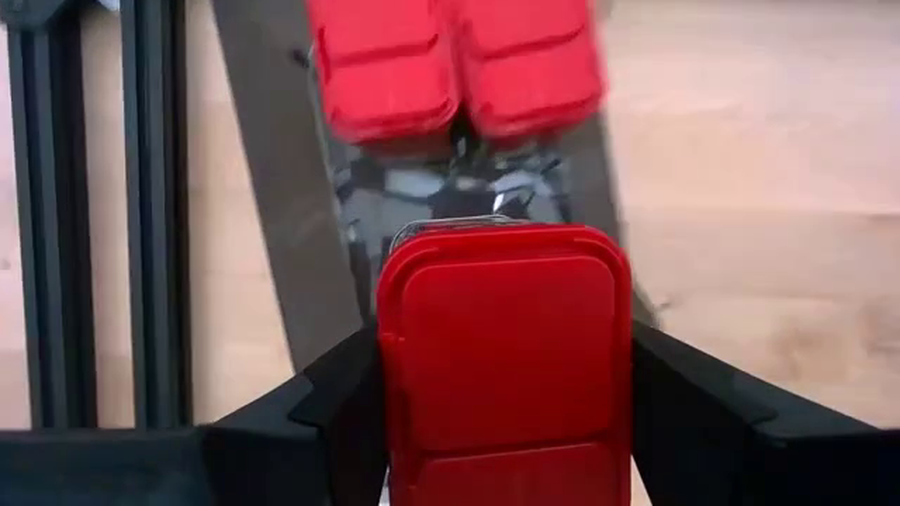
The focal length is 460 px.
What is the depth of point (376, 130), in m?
0.157
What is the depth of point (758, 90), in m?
0.237
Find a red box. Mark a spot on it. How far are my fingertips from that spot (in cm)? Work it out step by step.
Where the fingertips would meet: pixel (495, 337), depth ≈ 11.0 cm
Red box: pixel (504, 297), depth ≈ 8.3 cm
Forward = object depth - fingertip depth = 8.3 - 11.0 = -2.7 cm
Right of the fingertips ≈ -0.1 cm
Down from the fingertips ≈ -1.2 cm
Straight-line distance = sqrt(forward^2 + right^2 + down^2) = sqrt((-2.7)^2 + (-0.1)^2 + (-1.2)^2) = 3.0 cm
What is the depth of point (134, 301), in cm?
22.8
